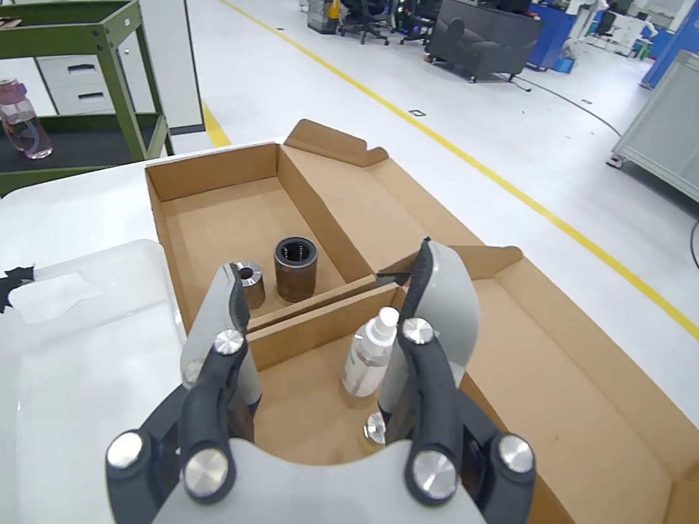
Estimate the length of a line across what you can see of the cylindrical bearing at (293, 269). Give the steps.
Actual span: about 4.7 cm
Opposite edges: (275, 269), (316, 269)
Span in pixels = 316 - 275 = 41 px
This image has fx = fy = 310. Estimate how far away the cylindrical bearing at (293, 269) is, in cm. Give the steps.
Depth = focal length * actual span / span in pixels = 310 * 4.7 / 41 = 35.5 cm
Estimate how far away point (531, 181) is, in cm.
191.3
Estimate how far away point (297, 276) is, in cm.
35.5
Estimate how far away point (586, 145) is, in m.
2.498
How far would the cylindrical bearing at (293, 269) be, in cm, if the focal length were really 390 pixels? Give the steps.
Depth = focal length * actual span / span in pixels = 390 * 4.7 / 41 = 44.7 cm
